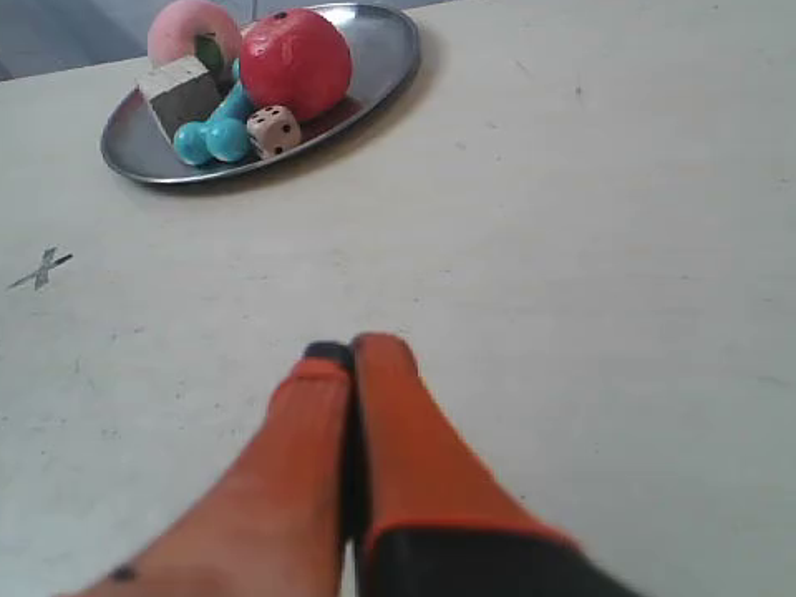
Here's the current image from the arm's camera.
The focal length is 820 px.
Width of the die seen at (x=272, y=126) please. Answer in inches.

1.3 in

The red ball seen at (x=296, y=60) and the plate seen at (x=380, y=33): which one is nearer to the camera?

The red ball

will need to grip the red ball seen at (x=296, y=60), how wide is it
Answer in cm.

7.9 cm

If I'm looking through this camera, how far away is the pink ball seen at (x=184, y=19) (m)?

0.656 m

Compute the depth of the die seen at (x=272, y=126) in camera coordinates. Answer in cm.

53.9 cm

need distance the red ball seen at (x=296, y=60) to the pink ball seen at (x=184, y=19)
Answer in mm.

148 mm

